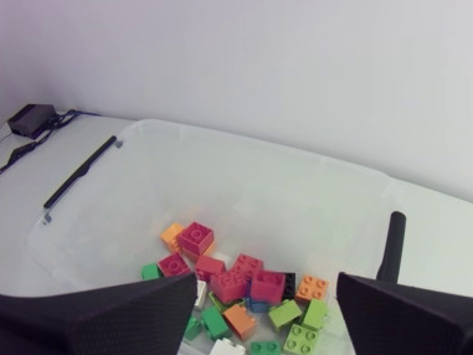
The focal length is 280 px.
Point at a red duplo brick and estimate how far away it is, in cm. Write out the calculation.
Position in the image: (266, 289)
Edges: (251, 284), (284, 289)
Apparent size = sqrt((284 - 251)^2 + (289 - 284)^2) = 33 px
Physical size ≈ 3.5 cm
Distance = focal length * physical size / apparent size = 280 * 3.5 / 33 = 29.7 cm
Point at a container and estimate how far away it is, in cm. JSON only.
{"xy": [294, 206], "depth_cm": 26.8}
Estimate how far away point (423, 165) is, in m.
0.444
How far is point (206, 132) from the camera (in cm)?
26.2
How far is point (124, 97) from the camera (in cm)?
58.6
